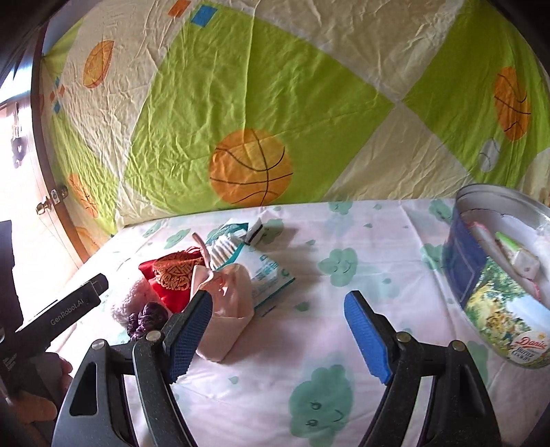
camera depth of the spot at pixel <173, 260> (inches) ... 9
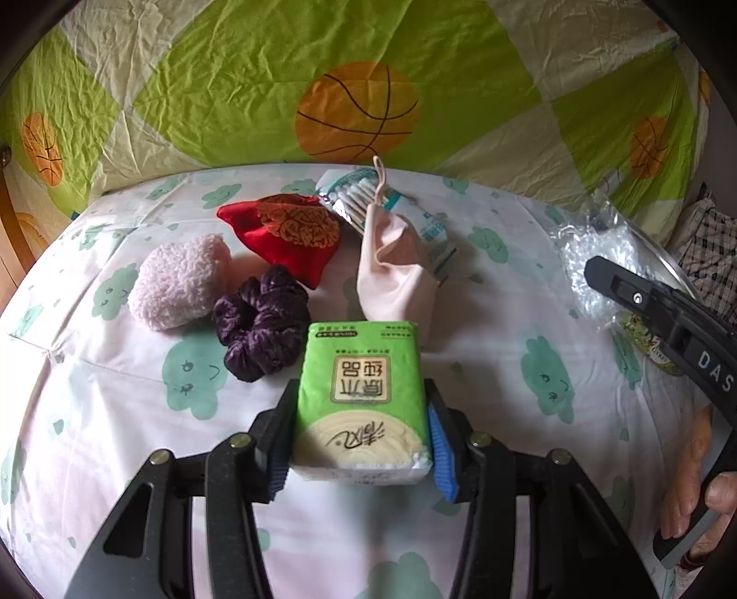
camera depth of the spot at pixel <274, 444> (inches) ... 3
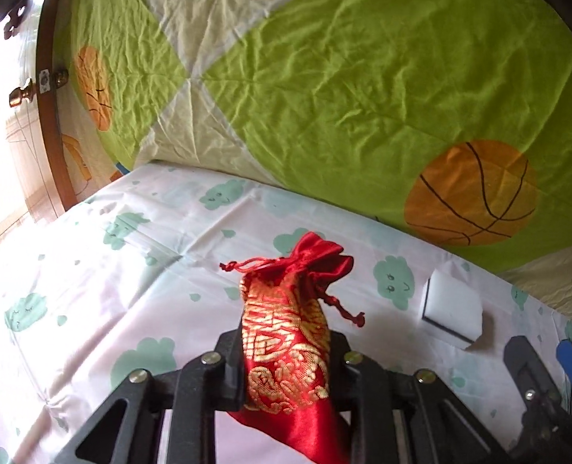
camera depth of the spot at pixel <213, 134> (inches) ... 10
